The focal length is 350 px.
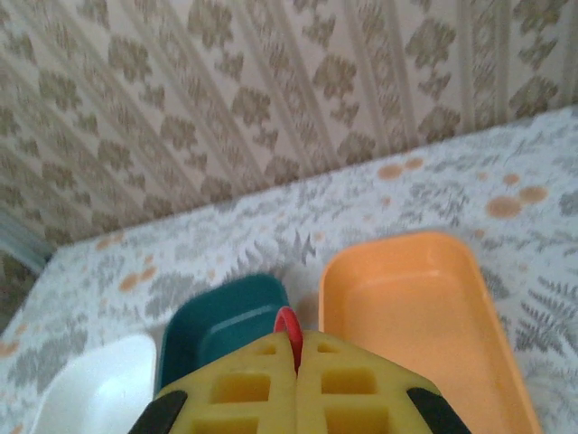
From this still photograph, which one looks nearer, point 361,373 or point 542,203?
point 361,373

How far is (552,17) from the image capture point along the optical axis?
0.468 m

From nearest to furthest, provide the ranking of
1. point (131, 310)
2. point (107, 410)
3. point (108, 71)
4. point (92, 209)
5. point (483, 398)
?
1. point (483, 398)
2. point (107, 410)
3. point (108, 71)
4. point (131, 310)
5. point (92, 209)

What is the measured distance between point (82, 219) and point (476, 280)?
77.5cm

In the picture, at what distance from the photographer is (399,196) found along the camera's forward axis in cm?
53.7

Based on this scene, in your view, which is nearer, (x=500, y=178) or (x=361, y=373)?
(x=361, y=373)

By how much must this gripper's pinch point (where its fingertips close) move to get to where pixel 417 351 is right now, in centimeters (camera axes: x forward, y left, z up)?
(27.7, -13.2, -10.6)

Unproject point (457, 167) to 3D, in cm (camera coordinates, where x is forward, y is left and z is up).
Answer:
(53.3, -25.2, 7.4)

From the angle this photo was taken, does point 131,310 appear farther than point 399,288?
Yes

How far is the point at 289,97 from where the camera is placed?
1.839 feet

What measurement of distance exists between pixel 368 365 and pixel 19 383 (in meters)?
0.706

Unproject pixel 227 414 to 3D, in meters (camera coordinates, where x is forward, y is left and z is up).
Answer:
(0.058, 0.011, -0.033)

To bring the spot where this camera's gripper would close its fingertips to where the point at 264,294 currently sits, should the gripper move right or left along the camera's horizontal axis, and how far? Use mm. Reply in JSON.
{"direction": "left", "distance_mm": 37}

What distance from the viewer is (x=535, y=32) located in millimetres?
481

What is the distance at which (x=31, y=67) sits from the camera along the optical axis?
21.25 inches

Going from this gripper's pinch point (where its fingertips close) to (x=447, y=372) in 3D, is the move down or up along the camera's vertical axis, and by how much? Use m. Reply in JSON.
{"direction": "down", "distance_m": 0.119}

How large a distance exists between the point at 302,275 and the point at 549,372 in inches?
11.55

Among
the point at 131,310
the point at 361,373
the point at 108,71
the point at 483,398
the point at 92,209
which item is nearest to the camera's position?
the point at 361,373

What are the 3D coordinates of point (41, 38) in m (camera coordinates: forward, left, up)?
(0.509, 0.366, 0.260)

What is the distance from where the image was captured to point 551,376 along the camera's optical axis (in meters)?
0.316

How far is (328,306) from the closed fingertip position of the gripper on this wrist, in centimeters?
30.3

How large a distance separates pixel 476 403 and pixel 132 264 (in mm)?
594

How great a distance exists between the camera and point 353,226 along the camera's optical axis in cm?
52.9

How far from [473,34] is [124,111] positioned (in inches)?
21.65

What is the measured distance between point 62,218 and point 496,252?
0.831 metres

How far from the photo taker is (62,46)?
0.516m

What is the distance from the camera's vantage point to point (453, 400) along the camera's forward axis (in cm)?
32.8
